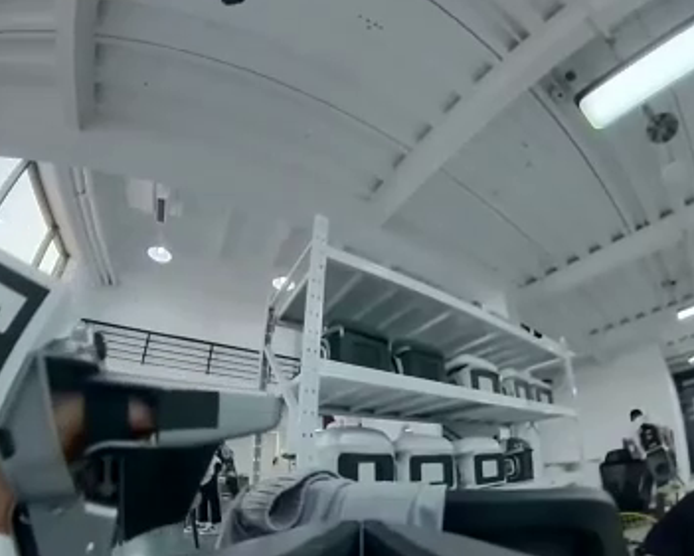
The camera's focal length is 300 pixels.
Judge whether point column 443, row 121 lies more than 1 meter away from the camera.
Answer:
Yes.
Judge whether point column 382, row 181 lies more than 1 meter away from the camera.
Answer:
Yes.
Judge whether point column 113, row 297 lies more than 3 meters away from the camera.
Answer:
Yes.
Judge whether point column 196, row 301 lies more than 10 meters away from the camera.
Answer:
No.
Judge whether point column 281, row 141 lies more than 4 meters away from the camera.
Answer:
No.
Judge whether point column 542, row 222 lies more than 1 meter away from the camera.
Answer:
Yes.
